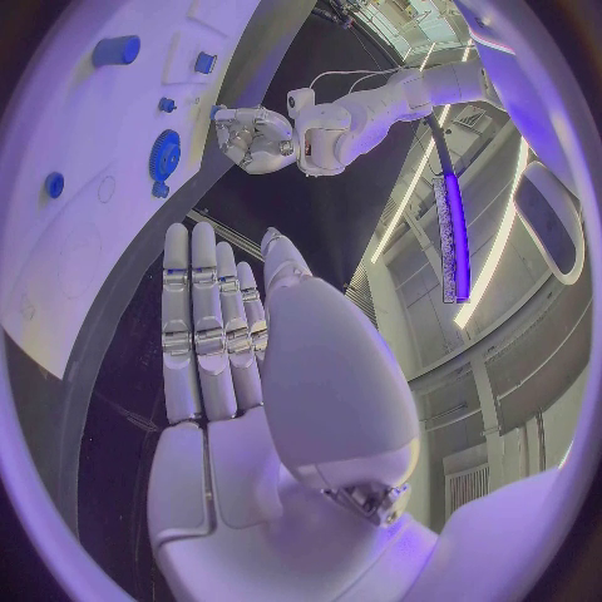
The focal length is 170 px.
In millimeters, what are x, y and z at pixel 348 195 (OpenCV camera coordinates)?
(393, -630, 1136)

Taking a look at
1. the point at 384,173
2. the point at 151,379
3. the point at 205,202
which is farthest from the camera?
the point at 384,173

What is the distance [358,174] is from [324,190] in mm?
295

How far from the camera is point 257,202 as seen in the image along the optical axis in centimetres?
101.0

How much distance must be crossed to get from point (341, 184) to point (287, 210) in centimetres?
42.5

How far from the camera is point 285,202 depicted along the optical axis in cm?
106.3

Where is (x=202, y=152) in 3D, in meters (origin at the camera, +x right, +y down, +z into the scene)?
(-0.205, -0.263, 0.288)

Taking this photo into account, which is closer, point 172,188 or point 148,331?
point 172,188

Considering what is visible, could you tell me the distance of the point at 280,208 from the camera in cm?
107.1

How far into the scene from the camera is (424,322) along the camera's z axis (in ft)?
7.241

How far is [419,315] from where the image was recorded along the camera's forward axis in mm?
2315

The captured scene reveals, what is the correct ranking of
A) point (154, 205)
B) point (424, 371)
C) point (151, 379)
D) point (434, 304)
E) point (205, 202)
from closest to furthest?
point (154, 205) → point (151, 379) → point (205, 202) → point (424, 371) → point (434, 304)

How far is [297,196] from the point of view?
1.064 metres

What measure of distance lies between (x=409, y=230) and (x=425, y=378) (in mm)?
2194

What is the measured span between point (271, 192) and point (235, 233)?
12.67 inches

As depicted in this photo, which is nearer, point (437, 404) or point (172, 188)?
point (172, 188)

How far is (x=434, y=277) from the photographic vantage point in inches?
87.42

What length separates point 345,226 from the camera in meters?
1.247

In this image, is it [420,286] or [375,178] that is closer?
[375,178]

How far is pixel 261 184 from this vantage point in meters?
0.974

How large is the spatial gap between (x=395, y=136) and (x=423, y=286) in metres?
2.126

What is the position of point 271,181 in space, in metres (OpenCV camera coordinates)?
(-0.152, -0.614, 0.980)

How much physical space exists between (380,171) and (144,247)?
1487 mm
